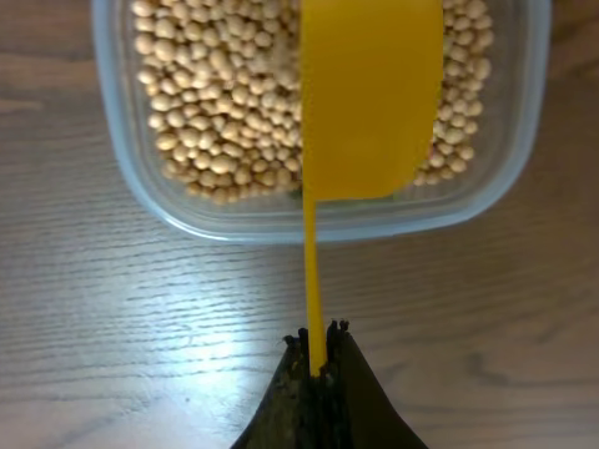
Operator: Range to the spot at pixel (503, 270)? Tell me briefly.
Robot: In this image, the depth of the spot at pixel (503, 270) is roughly 10.3 in.
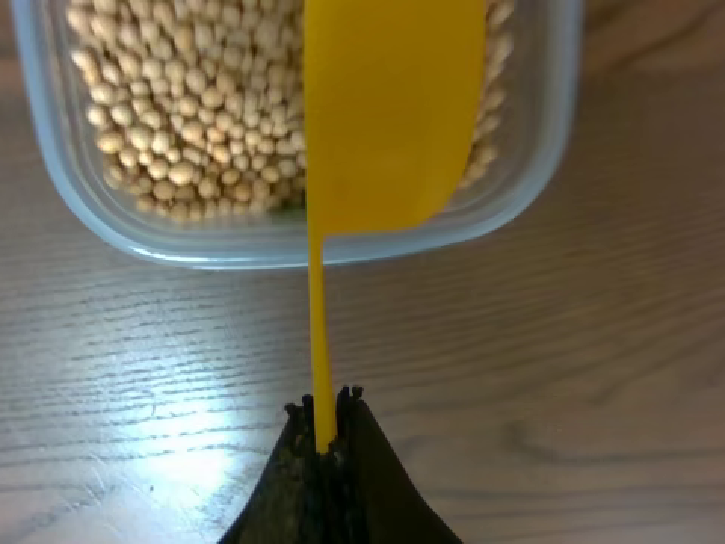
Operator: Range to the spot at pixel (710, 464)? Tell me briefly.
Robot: In this image, the depth of the spot at pixel (710, 464) is roughly 13.0 in.
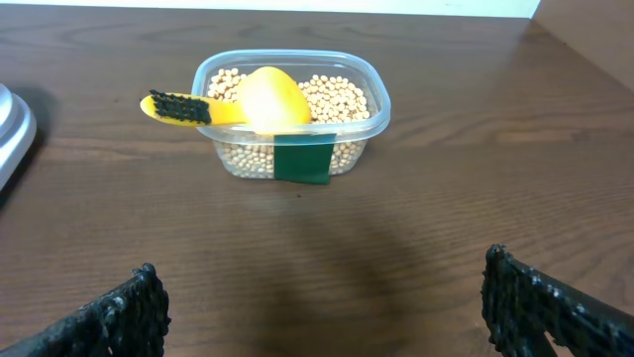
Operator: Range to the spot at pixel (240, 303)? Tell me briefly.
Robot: In this image, the depth of the spot at pixel (240, 303) is roughly 8.5 in.
